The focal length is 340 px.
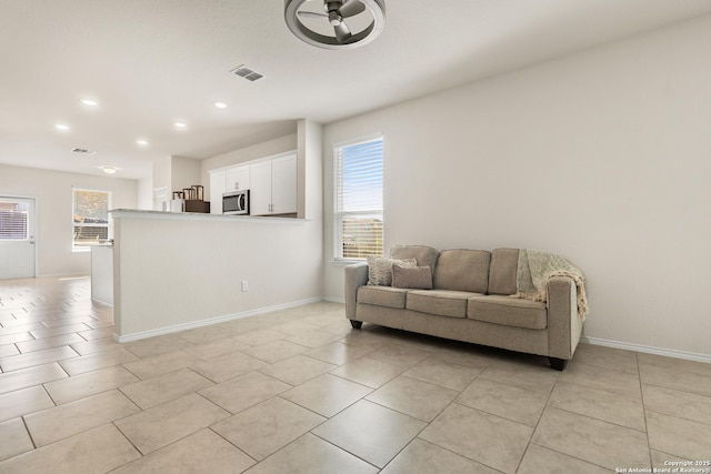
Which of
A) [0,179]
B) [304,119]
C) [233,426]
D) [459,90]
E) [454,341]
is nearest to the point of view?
[233,426]

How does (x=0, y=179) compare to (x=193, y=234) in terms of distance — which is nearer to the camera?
(x=193, y=234)

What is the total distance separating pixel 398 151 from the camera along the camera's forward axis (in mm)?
4340

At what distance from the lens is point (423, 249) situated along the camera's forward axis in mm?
3838

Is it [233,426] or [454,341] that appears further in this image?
[454,341]

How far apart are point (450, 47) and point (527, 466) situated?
3.09m

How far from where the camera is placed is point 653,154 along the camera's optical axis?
9.21 ft

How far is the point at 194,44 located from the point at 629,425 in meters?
4.03

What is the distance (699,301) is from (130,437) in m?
3.90

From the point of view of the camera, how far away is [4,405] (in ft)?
6.41

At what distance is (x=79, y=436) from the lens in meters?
1.64

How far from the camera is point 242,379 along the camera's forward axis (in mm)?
2334

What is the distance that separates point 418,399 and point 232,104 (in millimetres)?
4021

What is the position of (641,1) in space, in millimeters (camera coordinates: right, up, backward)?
(2054, 1691, -2467)

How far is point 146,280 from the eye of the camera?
10.7 feet

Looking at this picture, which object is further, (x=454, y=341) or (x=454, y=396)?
(x=454, y=341)

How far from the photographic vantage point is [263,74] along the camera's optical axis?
11.7ft

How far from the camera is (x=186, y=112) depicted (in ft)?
15.1

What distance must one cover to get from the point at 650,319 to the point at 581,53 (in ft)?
7.84

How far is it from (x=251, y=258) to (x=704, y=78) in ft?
14.8

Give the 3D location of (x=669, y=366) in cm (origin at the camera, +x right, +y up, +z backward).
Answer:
(233, -96, -255)

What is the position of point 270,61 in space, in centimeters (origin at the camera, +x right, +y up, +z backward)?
(-82, 169, -331)

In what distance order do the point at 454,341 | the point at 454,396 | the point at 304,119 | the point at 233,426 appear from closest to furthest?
the point at 233,426, the point at 454,396, the point at 454,341, the point at 304,119
